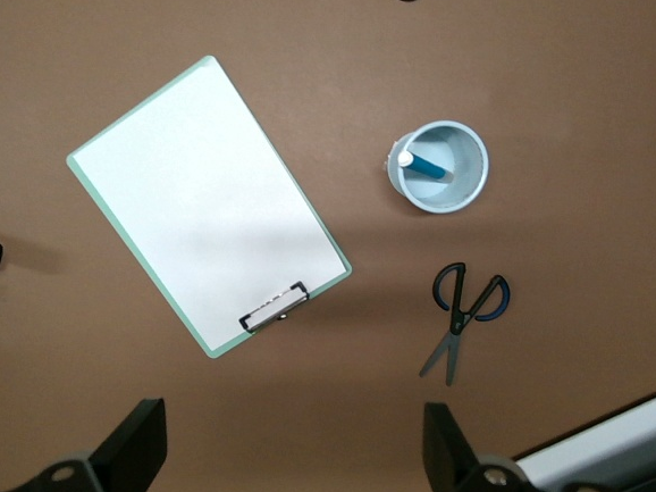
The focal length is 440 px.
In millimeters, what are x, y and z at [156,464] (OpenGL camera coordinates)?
(-56, -71, -141)

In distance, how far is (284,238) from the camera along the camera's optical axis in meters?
0.544

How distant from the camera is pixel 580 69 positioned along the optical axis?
508 millimetres

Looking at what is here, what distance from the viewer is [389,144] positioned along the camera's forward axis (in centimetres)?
52.6

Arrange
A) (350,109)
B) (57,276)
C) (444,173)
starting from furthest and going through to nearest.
(57,276) → (350,109) → (444,173)

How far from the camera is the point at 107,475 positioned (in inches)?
4.35

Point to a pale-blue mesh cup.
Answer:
(467,167)

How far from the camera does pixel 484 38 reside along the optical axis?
1.654 ft

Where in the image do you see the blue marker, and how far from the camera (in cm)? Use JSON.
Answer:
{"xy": [426, 167], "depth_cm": 45.6}

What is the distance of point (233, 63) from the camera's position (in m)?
0.513

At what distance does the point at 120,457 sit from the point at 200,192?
451 millimetres

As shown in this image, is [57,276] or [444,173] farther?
[57,276]

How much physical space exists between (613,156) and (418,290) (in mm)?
282

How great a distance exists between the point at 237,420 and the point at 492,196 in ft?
1.448

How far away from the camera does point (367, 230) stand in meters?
0.543

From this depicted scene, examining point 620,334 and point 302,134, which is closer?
point 302,134

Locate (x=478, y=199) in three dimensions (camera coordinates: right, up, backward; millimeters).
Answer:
(183, 57, -535)

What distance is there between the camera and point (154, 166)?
532 millimetres

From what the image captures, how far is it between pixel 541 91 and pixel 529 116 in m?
0.031
